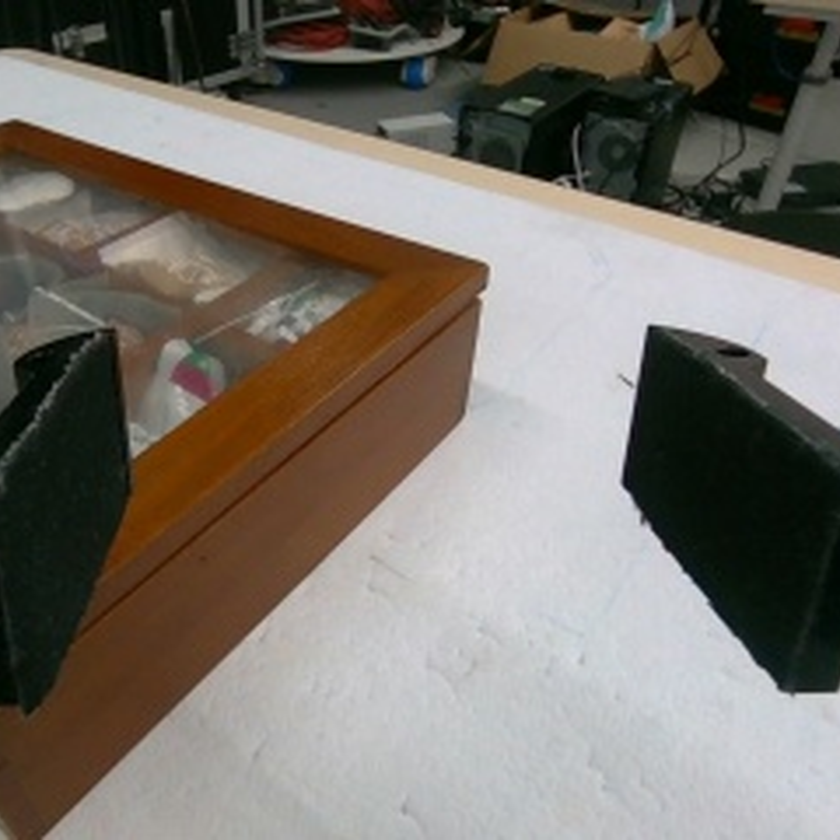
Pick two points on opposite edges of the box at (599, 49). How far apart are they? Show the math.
Real size ≈ 67.1 cm
Endpoints: (496, 44), (716, 55)
Size in the image = √((716 − 496)² + (55 − 44)²) = 220 px
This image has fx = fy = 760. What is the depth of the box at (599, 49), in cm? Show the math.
Distance from the camera = focal length × real size / size in the image = 760 × 67.1 / 220 = 231.8 cm
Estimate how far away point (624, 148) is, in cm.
160.5
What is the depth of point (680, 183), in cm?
211.0
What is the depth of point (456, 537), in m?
0.24
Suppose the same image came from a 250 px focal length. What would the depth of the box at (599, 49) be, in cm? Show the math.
Distance from the camera = focal length × real size / size in the image = 250 × 67.1 / 220 = 76.2 cm
